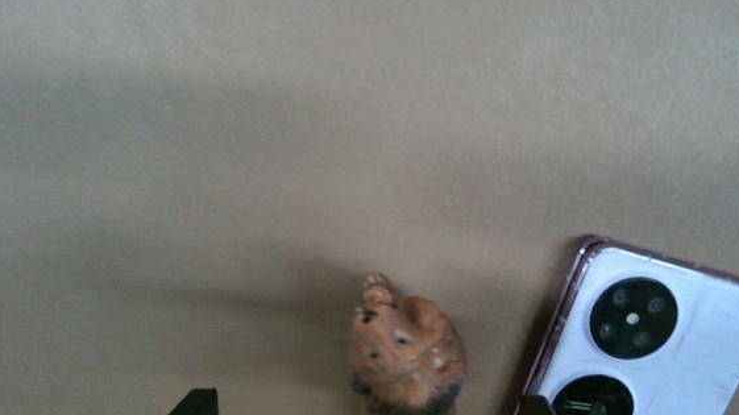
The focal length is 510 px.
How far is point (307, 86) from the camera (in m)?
0.17
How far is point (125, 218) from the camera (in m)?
0.19
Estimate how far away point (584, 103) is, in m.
0.17
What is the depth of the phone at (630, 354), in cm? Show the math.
True size: about 7.2 cm
Edge pixels: (551, 323), (732, 395)
Size in pixels = sqrt((732 - 551)^2 + (395 - 323)^2) = 195 px
Depth = focal length * true size / size in pixels = 510 * 7.2 / 195 = 18.8 cm
